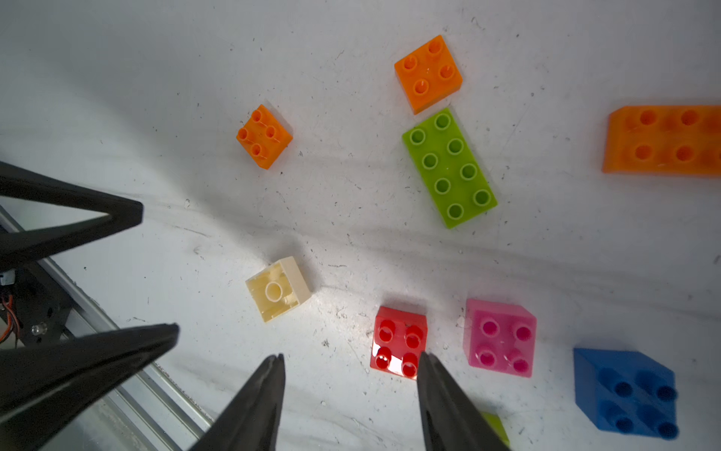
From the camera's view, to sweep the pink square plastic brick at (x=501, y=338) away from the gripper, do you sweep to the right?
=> yes
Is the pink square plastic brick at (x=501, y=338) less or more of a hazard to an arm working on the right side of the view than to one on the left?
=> more
